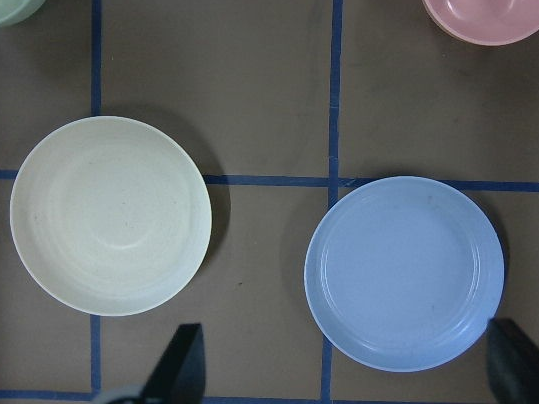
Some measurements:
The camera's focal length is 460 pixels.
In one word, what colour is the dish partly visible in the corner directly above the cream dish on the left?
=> Green
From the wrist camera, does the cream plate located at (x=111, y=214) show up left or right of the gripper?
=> Left
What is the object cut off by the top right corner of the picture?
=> It is a pink round dish.
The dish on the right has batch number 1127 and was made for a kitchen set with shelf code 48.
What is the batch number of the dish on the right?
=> Batch number 1127
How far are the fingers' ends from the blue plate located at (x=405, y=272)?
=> 34.5cm
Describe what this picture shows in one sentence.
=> Several round dishes in pale colours sit on a greyish-brown surface marked with a grid of blue lines, with dark gripper tips at the bottom edge.
